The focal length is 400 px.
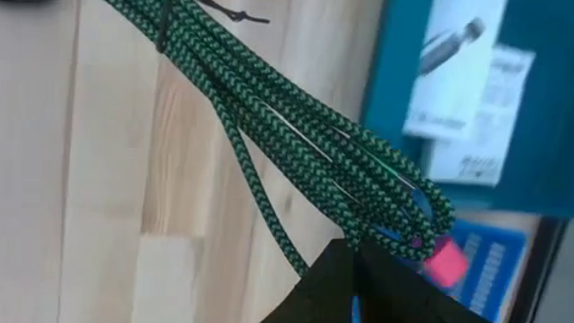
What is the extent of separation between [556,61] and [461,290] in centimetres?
23.9

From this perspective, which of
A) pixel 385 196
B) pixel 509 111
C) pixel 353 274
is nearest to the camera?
pixel 353 274

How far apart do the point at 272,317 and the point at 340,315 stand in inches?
0.43

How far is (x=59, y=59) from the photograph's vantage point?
0.775ft

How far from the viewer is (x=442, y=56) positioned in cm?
29.0

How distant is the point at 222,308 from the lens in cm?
30.2

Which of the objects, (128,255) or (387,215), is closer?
(387,215)

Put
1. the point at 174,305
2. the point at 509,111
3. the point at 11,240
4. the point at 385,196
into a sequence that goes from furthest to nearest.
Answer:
1. the point at 509,111
2. the point at 174,305
3. the point at 11,240
4. the point at 385,196

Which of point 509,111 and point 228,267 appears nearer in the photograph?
point 228,267

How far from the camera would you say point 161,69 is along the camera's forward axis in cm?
25.5

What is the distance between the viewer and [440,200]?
0.353ft

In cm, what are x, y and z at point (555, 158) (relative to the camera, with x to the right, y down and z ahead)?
(27.7, -0.4, 39.0)

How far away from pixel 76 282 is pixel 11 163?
0.272 ft

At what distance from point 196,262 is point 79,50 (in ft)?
0.502

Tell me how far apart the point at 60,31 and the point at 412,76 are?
0.204 metres

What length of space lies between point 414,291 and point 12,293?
0.268m

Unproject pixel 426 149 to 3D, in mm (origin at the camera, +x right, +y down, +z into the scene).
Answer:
(116, -10, 323)

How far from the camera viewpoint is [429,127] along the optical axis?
0.980ft

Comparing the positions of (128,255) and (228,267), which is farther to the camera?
(228,267)

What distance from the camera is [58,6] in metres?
0.232

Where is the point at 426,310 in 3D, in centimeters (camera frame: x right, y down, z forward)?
(2.3, 2.5, 6.4)

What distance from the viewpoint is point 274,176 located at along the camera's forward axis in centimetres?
29.5

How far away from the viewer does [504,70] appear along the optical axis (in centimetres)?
32.5
